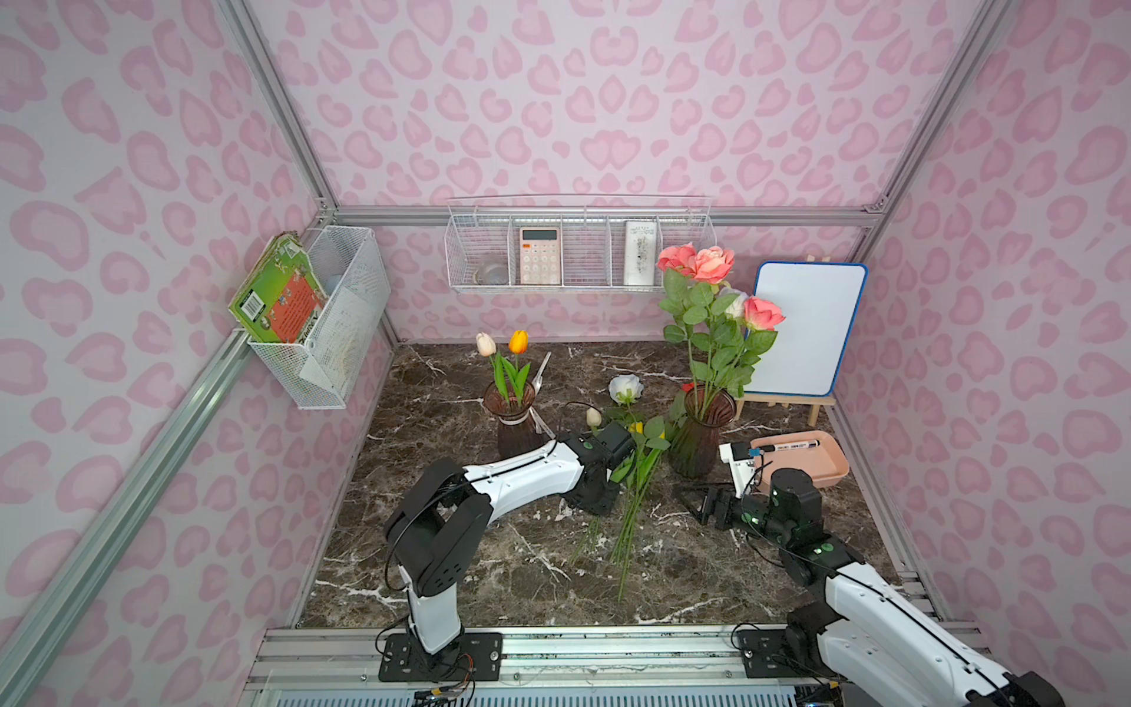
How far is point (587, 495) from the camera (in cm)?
74.1
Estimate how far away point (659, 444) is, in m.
0.983
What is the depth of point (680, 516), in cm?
90.8
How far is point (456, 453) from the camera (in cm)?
101.4
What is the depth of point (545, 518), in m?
0.908
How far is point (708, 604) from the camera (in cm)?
80.4
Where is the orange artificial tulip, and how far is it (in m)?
(510, 380), 0.863 m
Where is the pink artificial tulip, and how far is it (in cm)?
(485, 343), 81.9 cm
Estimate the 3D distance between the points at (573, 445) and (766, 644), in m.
0.485
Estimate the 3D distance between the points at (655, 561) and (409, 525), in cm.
55.7
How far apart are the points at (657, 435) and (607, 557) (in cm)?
28.6
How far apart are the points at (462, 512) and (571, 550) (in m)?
0.455
